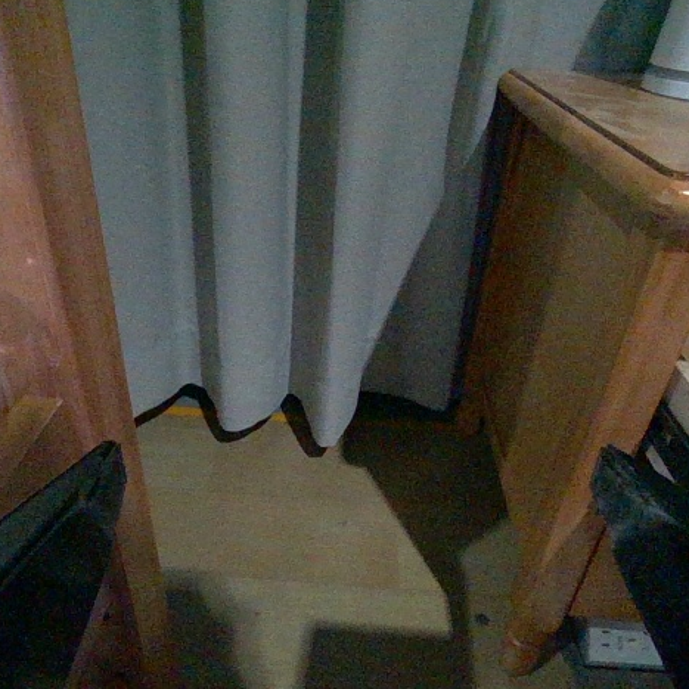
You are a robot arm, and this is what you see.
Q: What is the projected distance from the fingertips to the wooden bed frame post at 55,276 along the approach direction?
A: 19.4 cm
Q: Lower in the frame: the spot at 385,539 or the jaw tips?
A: The spot at 385,539
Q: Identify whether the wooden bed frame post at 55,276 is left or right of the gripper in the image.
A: Left
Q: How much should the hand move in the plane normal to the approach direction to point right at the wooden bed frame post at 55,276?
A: Left: 13.3 cm / down: 4.9 cm
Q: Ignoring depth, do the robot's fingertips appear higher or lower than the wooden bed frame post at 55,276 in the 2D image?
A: Lower
